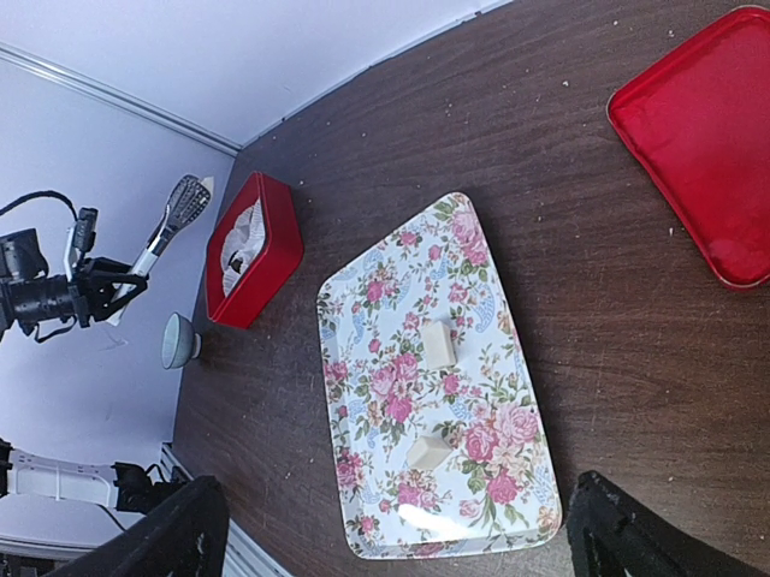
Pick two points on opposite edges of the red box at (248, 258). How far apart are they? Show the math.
True size ≈ 22.5 cm
Edges: (210, 318), (290, 194)
Apparent size = √((290 − 210)² + (318 − 194)²) = 148 px
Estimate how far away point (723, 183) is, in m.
0.20
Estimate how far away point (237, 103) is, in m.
0.75
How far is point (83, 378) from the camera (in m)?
0.66
